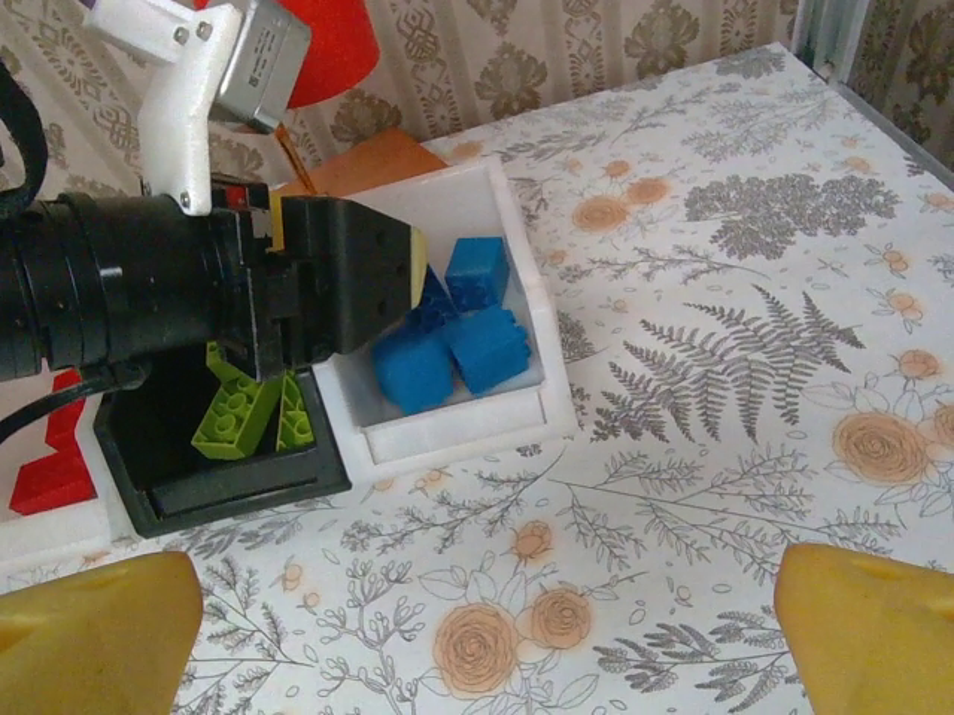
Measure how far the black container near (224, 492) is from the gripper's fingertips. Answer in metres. 0.256
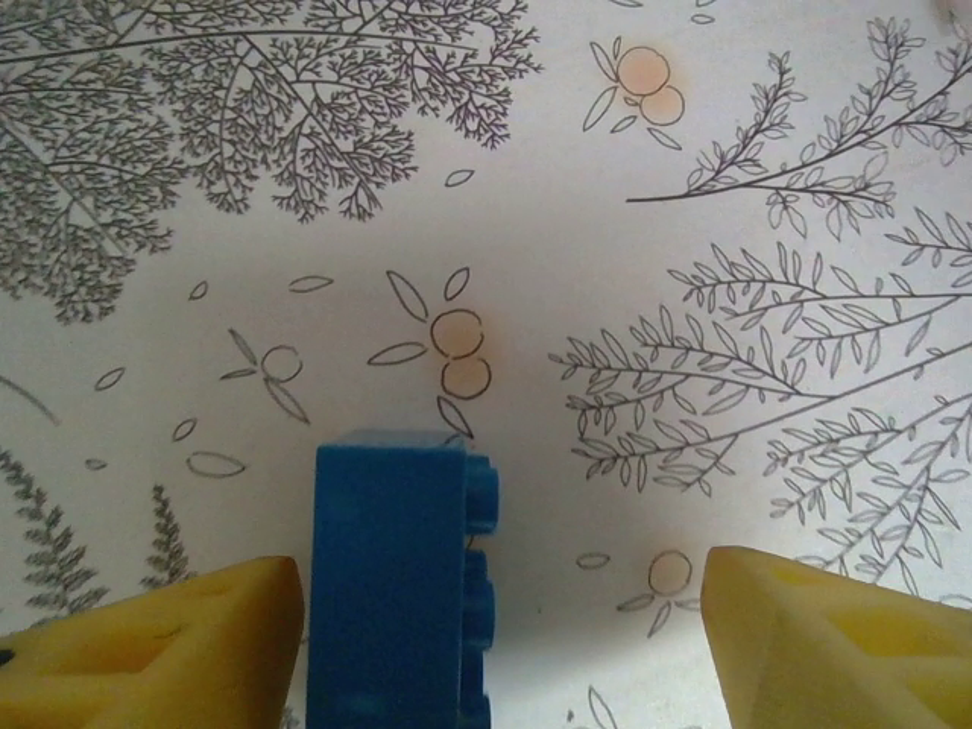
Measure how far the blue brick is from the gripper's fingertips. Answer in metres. 0.025
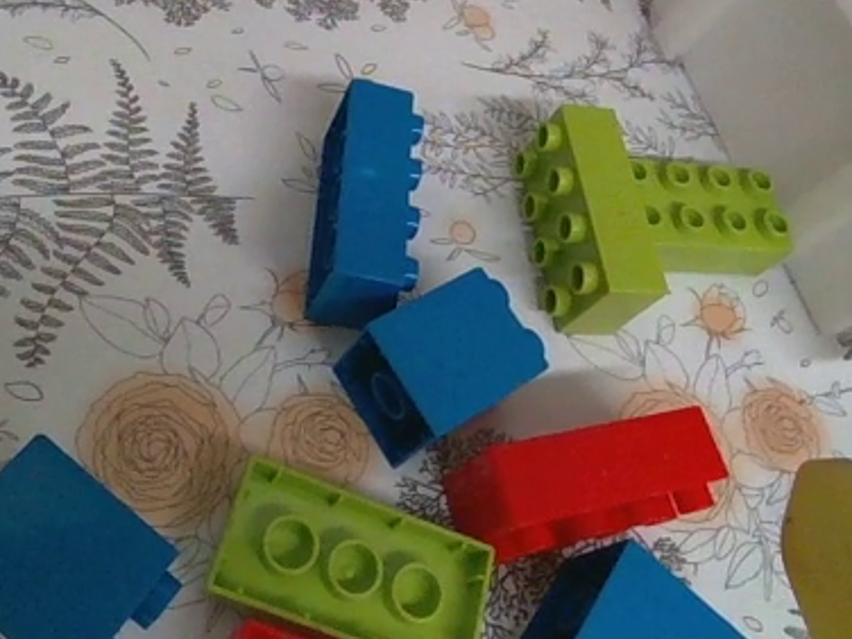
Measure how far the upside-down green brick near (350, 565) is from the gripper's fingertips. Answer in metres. 0.126
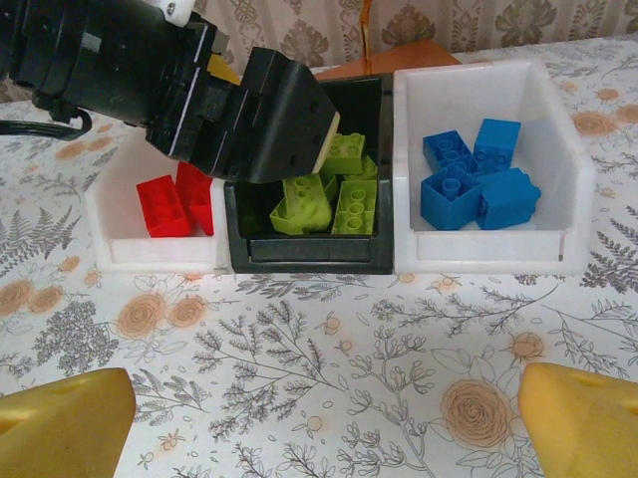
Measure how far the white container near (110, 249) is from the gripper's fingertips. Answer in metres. 0.285
